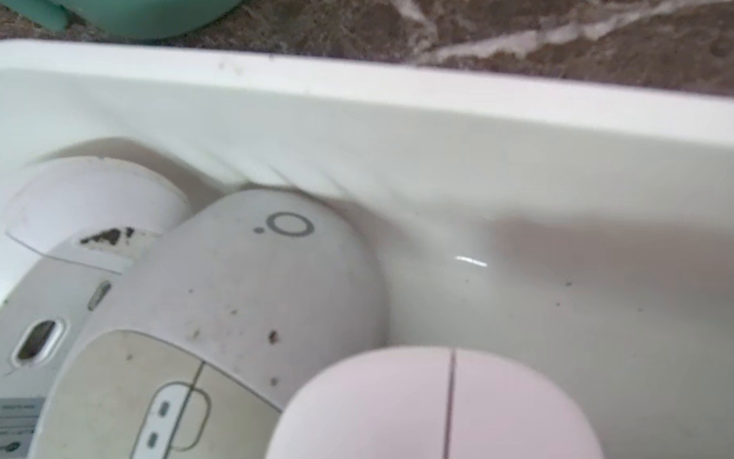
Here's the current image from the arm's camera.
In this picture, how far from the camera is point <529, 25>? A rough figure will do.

15 cm

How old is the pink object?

Can't tell from the photo.

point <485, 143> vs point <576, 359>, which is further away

Point <576, 359>

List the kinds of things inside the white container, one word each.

Mice

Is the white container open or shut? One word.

Open

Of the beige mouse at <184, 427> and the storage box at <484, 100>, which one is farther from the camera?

The beige mouse

